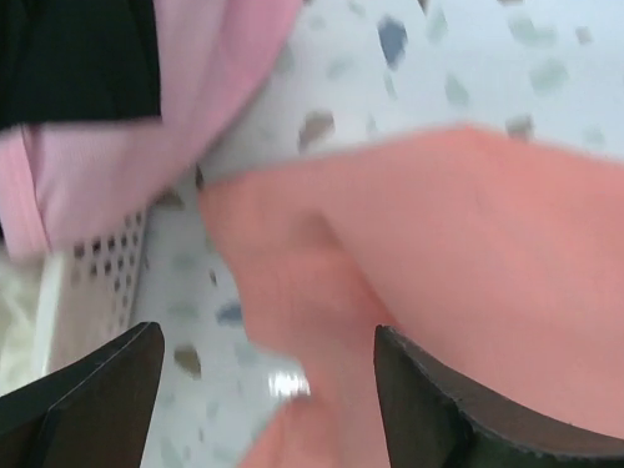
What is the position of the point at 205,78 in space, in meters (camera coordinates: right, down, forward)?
(-0.044, -0.064, 0.202)

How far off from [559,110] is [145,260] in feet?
0.713

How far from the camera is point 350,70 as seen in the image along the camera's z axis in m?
0.235

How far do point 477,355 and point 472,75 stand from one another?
124mm

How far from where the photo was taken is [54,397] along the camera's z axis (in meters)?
0.085

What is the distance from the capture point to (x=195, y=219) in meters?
0.260

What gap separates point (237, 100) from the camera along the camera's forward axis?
0.766 ft

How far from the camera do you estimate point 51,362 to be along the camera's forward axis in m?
0.186

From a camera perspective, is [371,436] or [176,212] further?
[176,212]

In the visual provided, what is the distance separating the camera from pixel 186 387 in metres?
0.263

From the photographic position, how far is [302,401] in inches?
9.56

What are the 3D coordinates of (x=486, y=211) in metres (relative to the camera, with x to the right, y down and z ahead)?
(0.076, -0.010, 0.217)

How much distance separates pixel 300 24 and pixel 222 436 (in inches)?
8.54

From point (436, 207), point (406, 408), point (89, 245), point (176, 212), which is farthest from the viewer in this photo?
point (176, 212)

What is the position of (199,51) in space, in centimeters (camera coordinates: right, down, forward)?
(-4.4, -7.1, 19.1)

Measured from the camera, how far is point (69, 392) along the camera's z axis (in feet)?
0.288

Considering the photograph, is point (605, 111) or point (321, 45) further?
point (321, 45)

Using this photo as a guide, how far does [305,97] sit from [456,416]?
190 mm

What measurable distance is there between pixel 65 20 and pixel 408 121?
5.68 inches

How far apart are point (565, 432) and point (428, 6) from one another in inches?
7.93

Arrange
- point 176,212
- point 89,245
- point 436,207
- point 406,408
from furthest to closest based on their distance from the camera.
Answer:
1. point 176,212
2. point 436,207
3. point 89,245
4. point 406,408

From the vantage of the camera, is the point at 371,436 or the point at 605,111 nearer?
the point at 605,111

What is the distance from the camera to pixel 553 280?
209 mm
